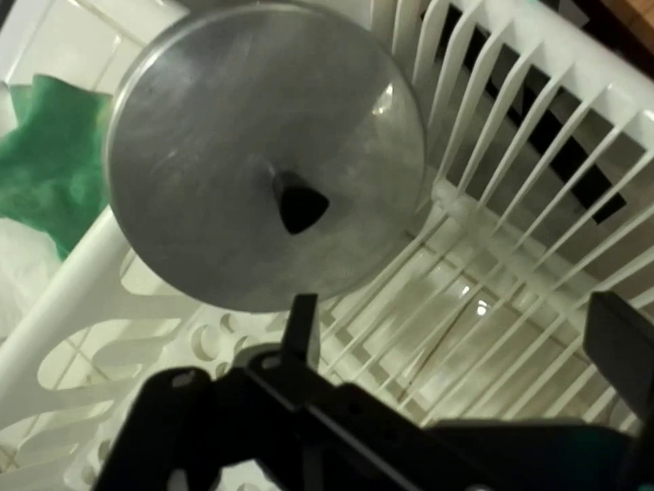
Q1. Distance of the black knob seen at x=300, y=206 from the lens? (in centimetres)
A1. 20.9

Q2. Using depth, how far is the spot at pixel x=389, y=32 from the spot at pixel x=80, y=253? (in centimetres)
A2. 19.1

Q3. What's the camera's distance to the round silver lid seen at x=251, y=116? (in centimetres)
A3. 22.5

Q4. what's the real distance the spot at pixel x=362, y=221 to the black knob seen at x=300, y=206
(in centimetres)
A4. 6.5

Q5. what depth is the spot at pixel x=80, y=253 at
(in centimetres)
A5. 26.4

